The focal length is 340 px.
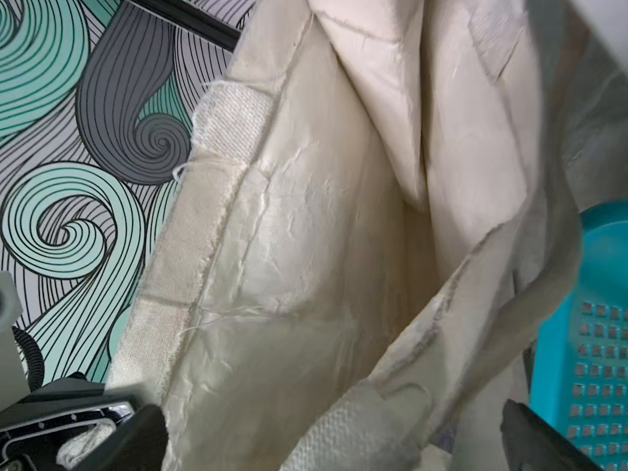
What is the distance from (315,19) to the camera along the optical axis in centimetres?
18.4

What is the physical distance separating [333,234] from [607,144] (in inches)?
9.10

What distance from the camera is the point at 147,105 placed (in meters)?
0.600

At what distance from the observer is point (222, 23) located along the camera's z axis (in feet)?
2.123

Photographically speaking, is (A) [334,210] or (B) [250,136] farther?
(A) [334,210]

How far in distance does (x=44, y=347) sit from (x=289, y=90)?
1.824 feet

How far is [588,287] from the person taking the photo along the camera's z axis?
18.2 cm

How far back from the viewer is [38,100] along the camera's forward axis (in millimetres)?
519

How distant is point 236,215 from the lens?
0.614 feet

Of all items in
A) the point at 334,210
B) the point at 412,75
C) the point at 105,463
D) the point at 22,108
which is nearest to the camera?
the point at 105,463

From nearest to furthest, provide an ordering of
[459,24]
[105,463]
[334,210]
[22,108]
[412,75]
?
[105,463]
[459,24]
[412,75]
[334,210]
[22,108]

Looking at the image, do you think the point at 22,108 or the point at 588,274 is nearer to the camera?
the point at 588,274

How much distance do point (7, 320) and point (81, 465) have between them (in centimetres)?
18.9

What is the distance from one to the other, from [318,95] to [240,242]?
90 mm

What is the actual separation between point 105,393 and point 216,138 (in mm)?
134

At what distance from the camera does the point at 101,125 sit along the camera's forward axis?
1.848 ft

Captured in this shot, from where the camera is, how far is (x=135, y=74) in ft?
1.931

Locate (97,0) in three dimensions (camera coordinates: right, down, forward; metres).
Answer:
(-0.347, -0.355, 0.557)

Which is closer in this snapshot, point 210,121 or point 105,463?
point 105,463

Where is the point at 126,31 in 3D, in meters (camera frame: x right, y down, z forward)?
(-0.313, -0.321, 0.580)

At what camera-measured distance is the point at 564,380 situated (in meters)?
0.177

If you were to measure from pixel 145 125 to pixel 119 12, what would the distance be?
174 mm

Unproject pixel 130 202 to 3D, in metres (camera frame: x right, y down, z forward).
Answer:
(-0.306, -0.053, 0.586)
